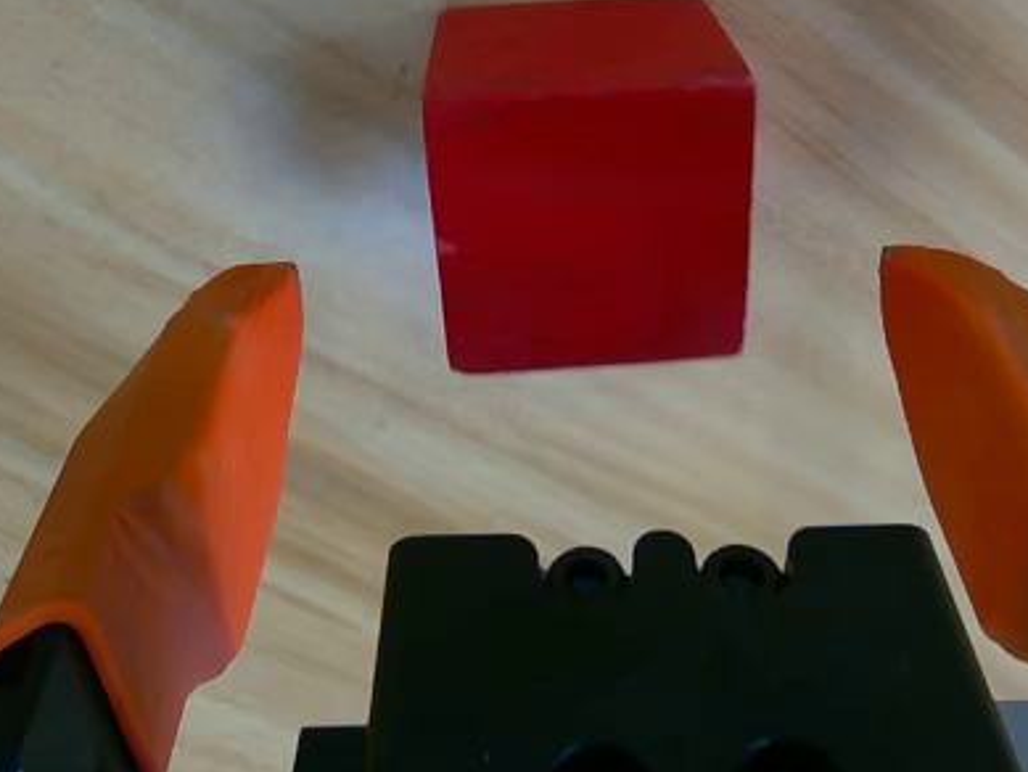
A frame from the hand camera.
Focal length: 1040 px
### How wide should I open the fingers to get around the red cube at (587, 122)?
I'd put it at 0.04 m.

